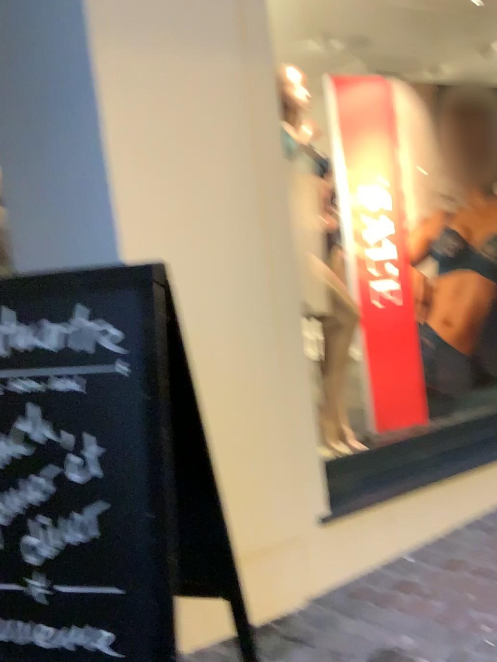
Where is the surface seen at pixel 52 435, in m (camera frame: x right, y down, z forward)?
(-0.47, 0.25, 1.86)

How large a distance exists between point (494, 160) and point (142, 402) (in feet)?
11.0

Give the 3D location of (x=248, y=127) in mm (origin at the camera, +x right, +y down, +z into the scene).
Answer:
(0, -671, 2594)

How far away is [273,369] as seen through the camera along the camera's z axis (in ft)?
8.62

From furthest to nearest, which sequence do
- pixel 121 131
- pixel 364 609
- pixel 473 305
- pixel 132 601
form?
pixel 473 305 > pixel 364 609 > pixel 121 131 > pixel 132 601

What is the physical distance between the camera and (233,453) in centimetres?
252

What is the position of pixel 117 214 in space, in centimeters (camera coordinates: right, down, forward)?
(-38, -34, 232)

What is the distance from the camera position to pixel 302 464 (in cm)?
272

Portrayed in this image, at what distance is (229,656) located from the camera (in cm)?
233

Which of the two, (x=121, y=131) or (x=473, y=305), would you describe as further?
(x=473, y=305)

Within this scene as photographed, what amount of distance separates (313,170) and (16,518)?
2.26 m

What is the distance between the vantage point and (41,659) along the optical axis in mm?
1843

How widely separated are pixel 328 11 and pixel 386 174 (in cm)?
103

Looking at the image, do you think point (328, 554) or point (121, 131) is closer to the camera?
point (121, 131)

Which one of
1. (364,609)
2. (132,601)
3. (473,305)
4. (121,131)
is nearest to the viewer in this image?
(132,601)

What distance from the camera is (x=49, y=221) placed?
2.75 metres

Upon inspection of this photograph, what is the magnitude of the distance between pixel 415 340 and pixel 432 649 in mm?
2088

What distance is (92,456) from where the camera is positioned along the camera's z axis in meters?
1.82

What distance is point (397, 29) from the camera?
4566 mm

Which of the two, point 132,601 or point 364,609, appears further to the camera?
point 364,609

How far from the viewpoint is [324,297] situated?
11.3 feet

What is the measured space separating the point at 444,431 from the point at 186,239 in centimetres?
157

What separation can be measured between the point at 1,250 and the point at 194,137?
1.46 meters
